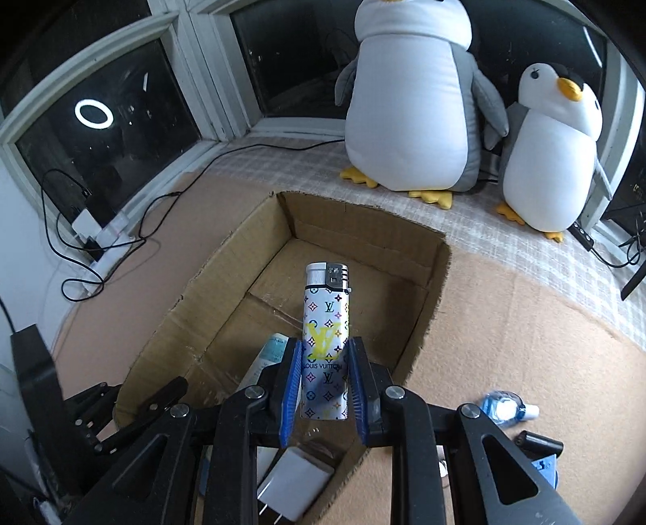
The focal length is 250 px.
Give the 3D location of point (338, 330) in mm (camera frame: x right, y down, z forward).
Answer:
(7, 24, 120)

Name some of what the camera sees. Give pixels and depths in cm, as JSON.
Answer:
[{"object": "lighter", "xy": [326, 343], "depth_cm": 11.7}, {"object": "cardboard box", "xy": [226, 283], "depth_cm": 21.5}, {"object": "charger plug", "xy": [293, 485], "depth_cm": 12.1}]

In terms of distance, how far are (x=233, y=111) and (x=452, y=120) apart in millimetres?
464

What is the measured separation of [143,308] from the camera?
0.862 feet

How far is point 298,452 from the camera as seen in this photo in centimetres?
13.8

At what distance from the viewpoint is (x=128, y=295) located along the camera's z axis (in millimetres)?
282

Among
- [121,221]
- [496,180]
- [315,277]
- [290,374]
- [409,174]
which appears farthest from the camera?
[121,221]

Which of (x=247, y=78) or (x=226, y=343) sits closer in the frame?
(x=226, y=343)

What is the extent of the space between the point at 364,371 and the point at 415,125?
23.8cm

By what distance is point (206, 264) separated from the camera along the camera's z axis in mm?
190

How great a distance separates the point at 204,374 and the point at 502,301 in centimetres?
28.8

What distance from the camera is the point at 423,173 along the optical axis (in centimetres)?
24.4

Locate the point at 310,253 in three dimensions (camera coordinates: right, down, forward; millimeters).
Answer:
(-14, -28, 253)

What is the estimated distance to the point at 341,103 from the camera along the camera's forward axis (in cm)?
27.2

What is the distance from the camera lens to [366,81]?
20.7 cm

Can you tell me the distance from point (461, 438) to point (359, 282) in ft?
0.58

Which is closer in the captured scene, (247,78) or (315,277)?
(315,277)

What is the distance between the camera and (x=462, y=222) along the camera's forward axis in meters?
0.25
